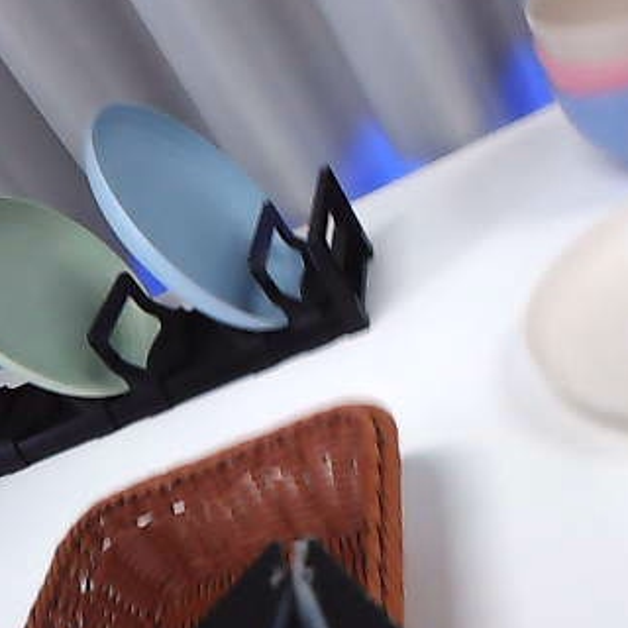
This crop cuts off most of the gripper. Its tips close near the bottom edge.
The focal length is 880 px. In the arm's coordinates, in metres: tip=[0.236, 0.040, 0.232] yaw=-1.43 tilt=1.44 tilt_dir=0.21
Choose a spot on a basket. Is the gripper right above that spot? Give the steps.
Basket: at (181, 591)
Spot straight below the gripper: below the picture
Offset right in the picture ≈ -0.159 m
Offset up in the picture ≈ 0.264 m
Picture right, in the arm's axes = (cos(yaw), sin(yaw)) = (cos(-1.43), sin(-1.43)) = (0.140, -0.990)
Picture up, in the arm's axes = (-sin(yaw), cos(yaw)) = (0.990, 0.140)
Move = offset right · picture right + offset up · picture up = -0.159 · (0.140, -0.990) + 0.264 · (0.990, 0.140) = (0.239, 0.194) m
Target = tip + move = (0.236, 0.040) + (0.239, 0.194) = (0.475, 0.234) m
Length of the move = √(0.239² + 0.194²) = 0.308 m
Lined up (within 0.02 m)? 0.308 ≥ 0.02, so no
